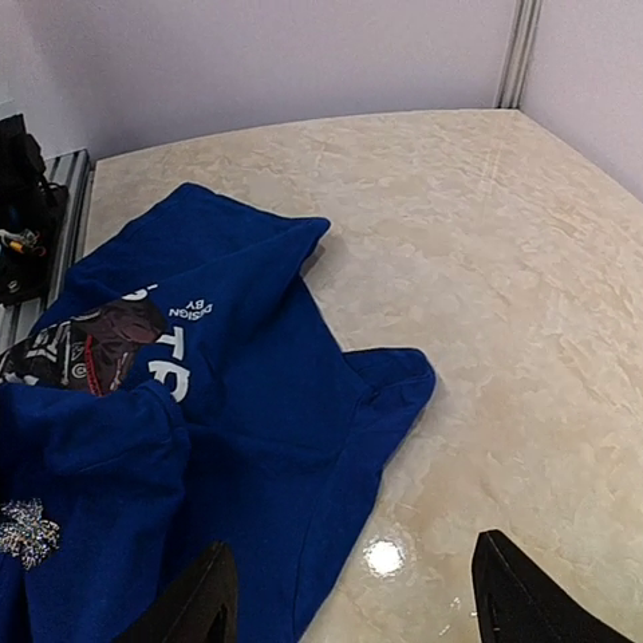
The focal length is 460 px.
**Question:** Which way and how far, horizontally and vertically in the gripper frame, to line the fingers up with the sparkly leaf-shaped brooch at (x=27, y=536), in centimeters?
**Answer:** Aligning the claw with the sparkly leaf-shaped brooch at (x=27, y=536) in the gripper's own frame takes 17 cm to the left and 9 cm down.

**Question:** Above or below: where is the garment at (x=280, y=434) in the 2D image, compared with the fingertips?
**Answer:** In the 2D image, the garment at (x=280, y=434) is above the fingertips.

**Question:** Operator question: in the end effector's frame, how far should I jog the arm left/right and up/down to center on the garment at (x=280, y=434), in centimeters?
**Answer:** The alignment correction needed for the garment at (x=280, y=434) in the gripper's own frame is 4 cm to the left and 9 cm down.

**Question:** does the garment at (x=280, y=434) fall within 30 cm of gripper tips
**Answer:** Yes.

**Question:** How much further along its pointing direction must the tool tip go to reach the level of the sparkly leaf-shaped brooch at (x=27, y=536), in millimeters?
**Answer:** Projected onto the approach axis, the distance from the fingertips to the sparkly leaf-shaped brooch at (x=27, y=536) comes to 57 mm.

